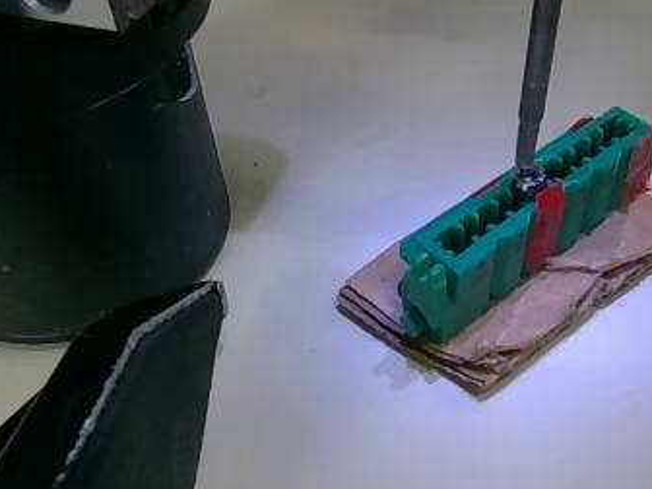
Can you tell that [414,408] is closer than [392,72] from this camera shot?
Yes

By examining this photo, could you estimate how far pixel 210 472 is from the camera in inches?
3.77

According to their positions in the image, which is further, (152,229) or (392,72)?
(392,72)

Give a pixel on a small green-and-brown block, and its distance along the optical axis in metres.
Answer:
(532, 212), 0.099 metres

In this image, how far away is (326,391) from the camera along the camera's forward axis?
103 millimetres

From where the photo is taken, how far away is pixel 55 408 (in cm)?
7.0

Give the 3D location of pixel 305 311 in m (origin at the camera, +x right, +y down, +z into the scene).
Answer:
(-0.003, 0.010, 0.113)

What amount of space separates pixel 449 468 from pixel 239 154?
0.071 m

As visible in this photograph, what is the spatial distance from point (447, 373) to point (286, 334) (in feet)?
0.078

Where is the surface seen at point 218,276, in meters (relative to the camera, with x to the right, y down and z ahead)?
(-0.016, 0.005, 0.120)

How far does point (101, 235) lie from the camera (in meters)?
0.101

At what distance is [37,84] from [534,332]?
68 millimetres

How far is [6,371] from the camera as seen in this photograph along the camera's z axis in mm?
109

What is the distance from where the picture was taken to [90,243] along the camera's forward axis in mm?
101

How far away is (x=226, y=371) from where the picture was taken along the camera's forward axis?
10.7 centimetres

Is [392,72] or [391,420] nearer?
[391,420]

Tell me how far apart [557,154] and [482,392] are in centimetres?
3.6

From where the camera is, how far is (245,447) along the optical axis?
0.321 ft
